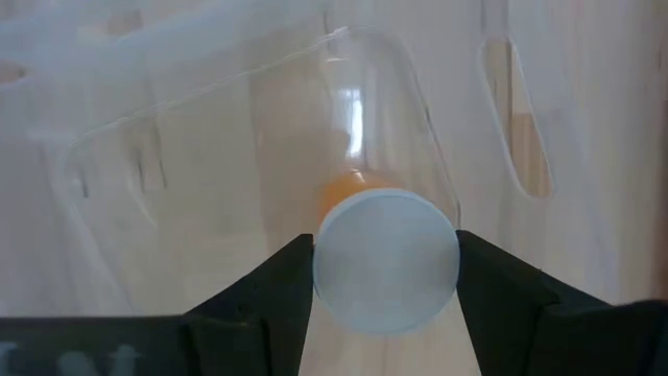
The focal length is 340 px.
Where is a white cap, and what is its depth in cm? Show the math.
Pixel: (386, 257)
Endpoints: (386, 189), (386, 333)
Span in the image = 333 - 189 = 144 px
Real span: about 4.3 cm
Depth = focal length * real span / span in the image = 340 * 4.3 / 144 = 10.2 cm
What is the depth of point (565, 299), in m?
0.062
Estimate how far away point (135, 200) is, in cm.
16.1
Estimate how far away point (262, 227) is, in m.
0.168
